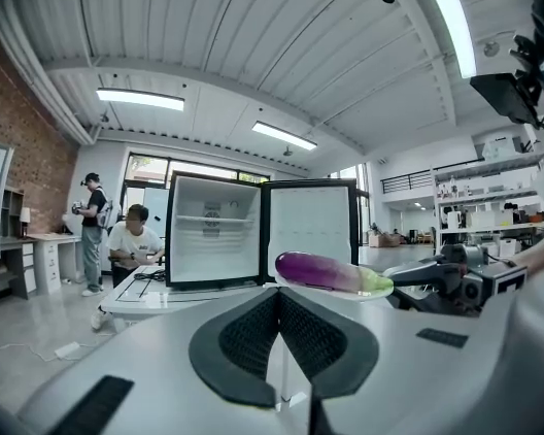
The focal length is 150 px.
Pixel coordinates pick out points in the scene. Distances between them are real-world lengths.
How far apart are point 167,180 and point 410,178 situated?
636.4cm

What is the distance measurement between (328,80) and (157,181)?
3.777 meters

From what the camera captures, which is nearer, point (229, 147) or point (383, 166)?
point (229, 147)

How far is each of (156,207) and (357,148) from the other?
13.902ft

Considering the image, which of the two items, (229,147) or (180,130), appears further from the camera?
(229,147)

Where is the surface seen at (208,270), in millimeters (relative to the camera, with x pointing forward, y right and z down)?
(779, -338, 285)

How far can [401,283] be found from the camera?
15.3cm

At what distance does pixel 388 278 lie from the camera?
158mm

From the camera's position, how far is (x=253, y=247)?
75.5 centimetres

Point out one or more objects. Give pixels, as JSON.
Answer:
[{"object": "eggplant", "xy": [331, 271]}]

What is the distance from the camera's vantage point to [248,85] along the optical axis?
5.495 ft

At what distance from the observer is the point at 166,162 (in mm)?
3125

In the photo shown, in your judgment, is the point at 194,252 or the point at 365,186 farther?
the point at 365,186

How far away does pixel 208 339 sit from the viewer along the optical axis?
53 mm

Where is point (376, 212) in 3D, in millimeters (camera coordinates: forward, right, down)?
(4255, 3216, -126)

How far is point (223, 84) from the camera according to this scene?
1.517 m

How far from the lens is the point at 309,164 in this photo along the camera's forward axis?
4156mm

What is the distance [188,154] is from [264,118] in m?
1.950
